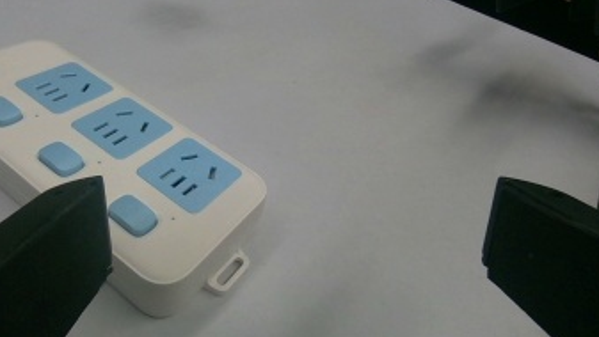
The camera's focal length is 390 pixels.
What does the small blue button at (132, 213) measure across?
1.1 cm
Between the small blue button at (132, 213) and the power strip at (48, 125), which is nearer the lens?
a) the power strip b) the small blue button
b
